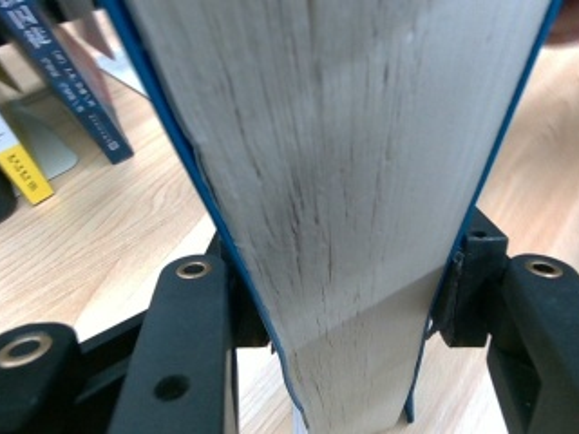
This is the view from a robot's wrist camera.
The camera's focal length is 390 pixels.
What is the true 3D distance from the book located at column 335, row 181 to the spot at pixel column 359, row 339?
4.6 centimeters
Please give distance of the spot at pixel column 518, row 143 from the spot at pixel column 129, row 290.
24.9 centimeters
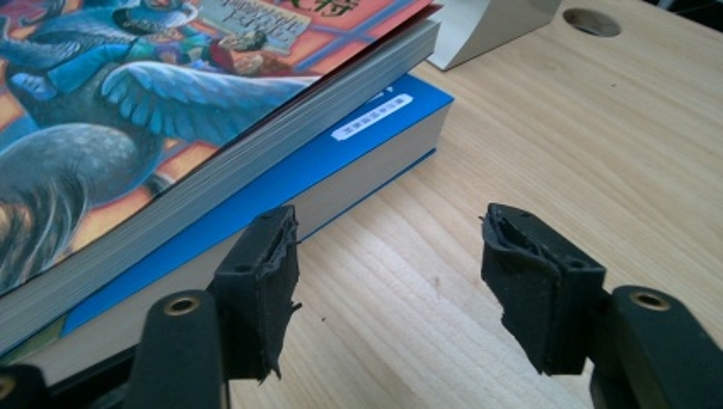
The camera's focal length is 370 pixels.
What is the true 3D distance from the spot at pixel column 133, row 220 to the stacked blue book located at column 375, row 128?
10.0 centimeters
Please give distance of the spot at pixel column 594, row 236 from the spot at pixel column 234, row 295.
18.0 centimeters
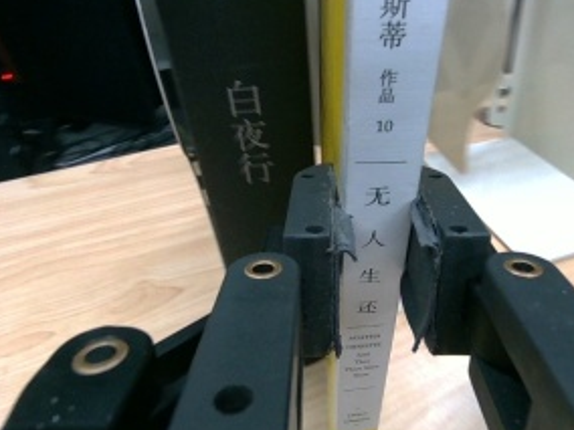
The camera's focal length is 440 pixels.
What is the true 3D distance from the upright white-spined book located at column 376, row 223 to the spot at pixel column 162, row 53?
7.7 centimeters
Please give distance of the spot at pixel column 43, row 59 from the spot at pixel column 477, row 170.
180.3 centimeters
